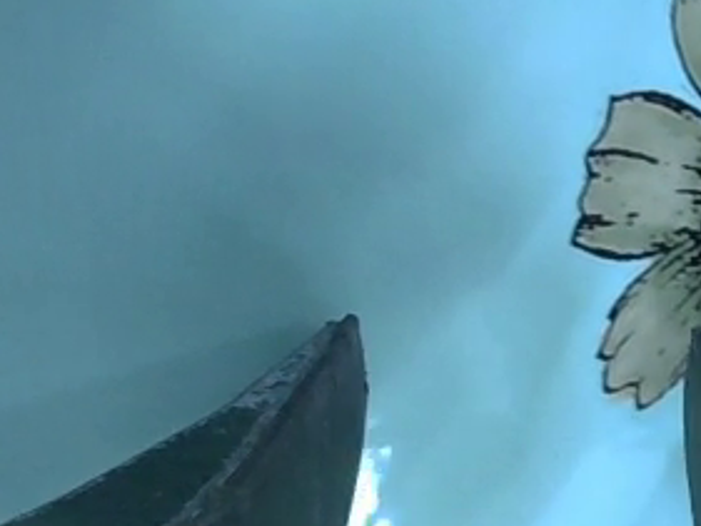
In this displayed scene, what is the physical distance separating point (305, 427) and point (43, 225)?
47mm

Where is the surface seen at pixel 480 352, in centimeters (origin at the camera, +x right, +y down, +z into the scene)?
(2.2, 1.5, 17.6)

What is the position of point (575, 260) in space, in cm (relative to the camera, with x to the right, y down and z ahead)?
(3.8, 0.0, 17.8)

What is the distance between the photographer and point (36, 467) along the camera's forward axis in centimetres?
14.6

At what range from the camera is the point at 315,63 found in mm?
149

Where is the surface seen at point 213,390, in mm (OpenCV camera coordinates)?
(-18, 18, 158)

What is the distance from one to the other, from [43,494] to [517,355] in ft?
0.25

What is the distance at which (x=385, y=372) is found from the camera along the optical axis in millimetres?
170

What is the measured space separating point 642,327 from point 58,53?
109 millimetres

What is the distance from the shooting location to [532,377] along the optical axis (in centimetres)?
18.1

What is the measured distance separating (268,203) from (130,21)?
32mm

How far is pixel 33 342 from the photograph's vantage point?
0.14 m

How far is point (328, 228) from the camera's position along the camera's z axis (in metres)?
0.16

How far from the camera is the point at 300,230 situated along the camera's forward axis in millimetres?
156

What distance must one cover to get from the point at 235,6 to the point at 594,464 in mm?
103

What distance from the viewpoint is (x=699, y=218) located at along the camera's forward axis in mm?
186

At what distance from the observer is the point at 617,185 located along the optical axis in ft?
0.58

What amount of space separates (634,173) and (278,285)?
0.06 metres
